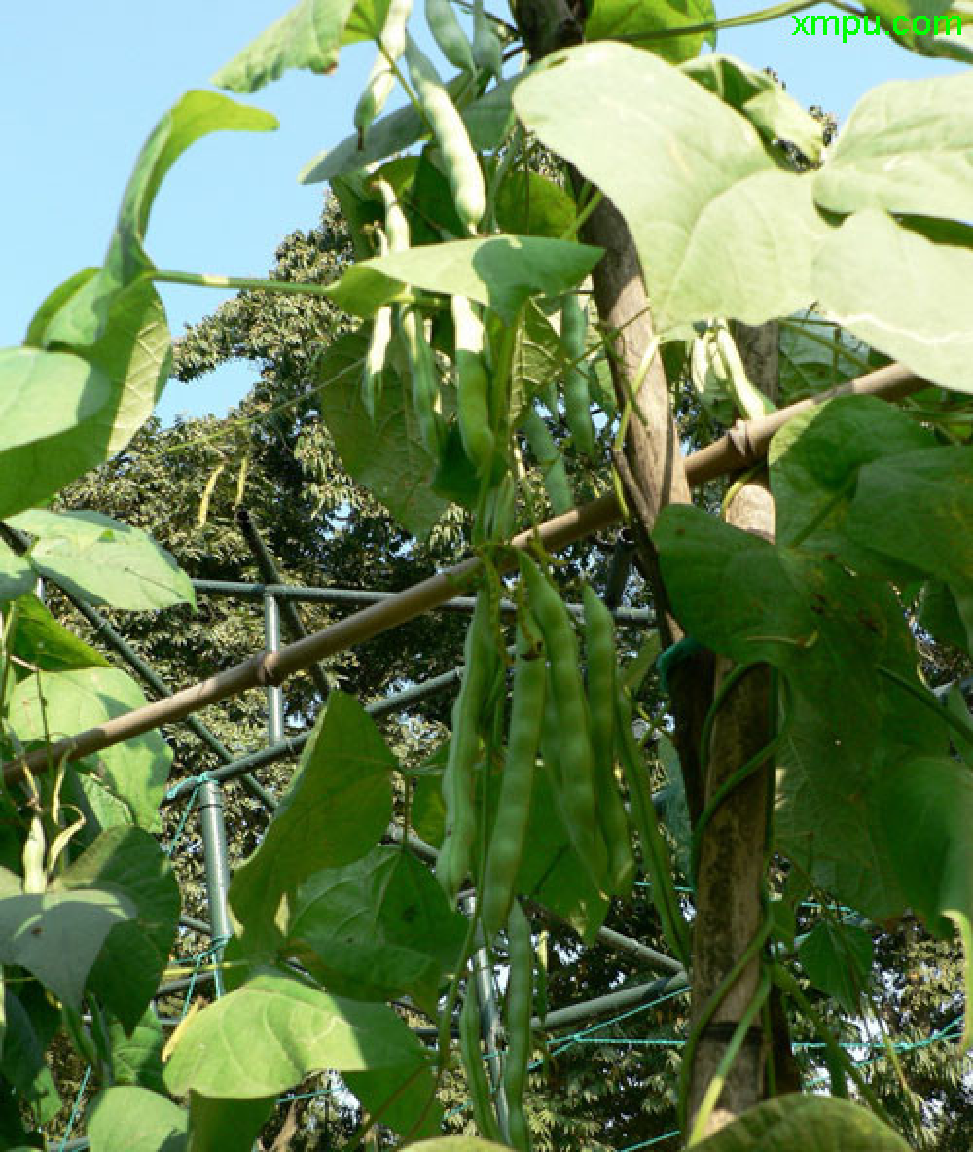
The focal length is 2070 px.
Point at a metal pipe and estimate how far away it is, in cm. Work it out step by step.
Position in the image: (215, 870)
Edges: (211, 781), (222, 993)
Size in the image = √((222 − 211)² + (993 − 781)²) = 212 px
Real size ≈ 30.8 cm
Distance from the camera = focal length × real size ÷ size in the image = 2070 × 30.8 ÷ 212 = 300.7 cm
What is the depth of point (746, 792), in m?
0.877
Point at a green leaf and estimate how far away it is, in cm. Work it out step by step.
Position in the image: (678, 181)
Edges: (557, 53), (802, 306)
Size in the image = √((802 − 557)² + (306 − 53)²) = 352 px
Real size ≈ 12.9 cm
Distance from the camera = focal length × real size ÷ size in the image = 2070 × 12.9 ÷ 352 = 75.9 cm
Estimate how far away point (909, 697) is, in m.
0.955
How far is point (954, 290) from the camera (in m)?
0.749
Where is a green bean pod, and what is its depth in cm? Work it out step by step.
Position in the image: (569, 720)
Edges: (522, 553), (604, 892)
Size in the image = √((604 − 522)² + (892 − 553)²) = 349 px
Real size ≈ 14.7 cm
Distance from the camera = focal length × real size ÷ size in the image = 2070 × 14.7 ÷ 349 = 87.2 cm
